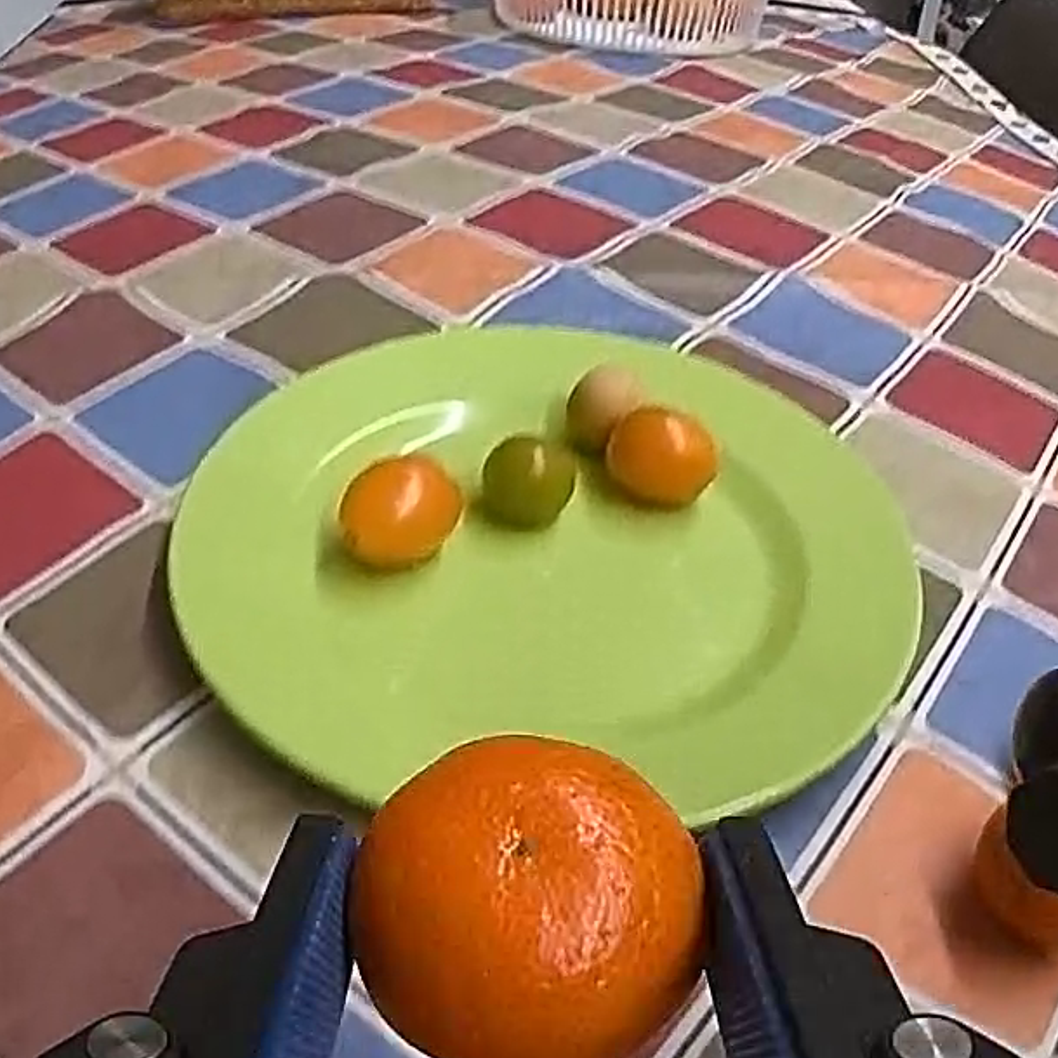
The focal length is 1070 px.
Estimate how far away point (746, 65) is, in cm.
79.7
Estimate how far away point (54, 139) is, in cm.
60.7
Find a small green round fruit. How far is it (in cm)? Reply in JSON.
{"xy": [523, 478], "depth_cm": 32.3}
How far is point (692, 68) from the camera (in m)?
0.768
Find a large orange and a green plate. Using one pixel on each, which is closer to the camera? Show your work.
Large orange: pixel (523, 909), depth ≈ 10.2 cm
Green plate: pixel (727, 641), depth ≈ 30.1 cm
Comparison: 10.2 < 30.1
Closer to the camera: large orange
